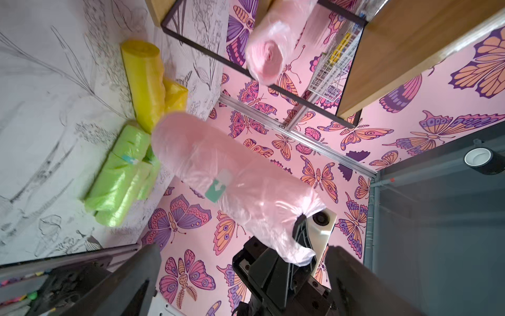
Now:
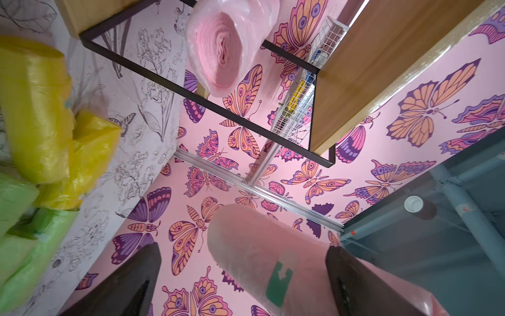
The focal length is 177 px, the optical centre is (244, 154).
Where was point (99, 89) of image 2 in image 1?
[170, 59]
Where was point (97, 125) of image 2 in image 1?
[174, 90]
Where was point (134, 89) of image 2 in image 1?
[190, 50]
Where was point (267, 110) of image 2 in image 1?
[310, 56]
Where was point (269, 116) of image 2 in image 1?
[312, 62]
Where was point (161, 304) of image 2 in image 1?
[216, 211]
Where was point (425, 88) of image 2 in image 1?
out of view
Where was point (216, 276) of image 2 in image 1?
hidden
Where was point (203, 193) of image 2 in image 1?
[244, 135]
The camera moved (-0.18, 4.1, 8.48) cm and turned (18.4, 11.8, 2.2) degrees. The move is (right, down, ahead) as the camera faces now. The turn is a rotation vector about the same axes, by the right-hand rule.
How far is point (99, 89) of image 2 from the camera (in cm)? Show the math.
In image 1: (170, 59)
Lens distortion: small, but non-square pixels can throw off triangulation
Depth by eye: about 29.2 cm
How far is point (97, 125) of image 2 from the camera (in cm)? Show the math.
In image 1: (174, 90)
Lens distortion: small
Corrected for the turn = (174, 90) rotated by (-18.4, -11.8, -2.2) degrees = (132, 150)
Shift in x = 132 - 97 = 35 px
Pixels from centre = 132 - 244 = -112 px
Depth = (focal length * move right - pixels from centre * move ahead) / shift = (177 * (-0.18) - (-112) * 8.48) / 35 = (-31.86 - (-949.76)) / 35 = 917.9 / 35 = 26.2 cm
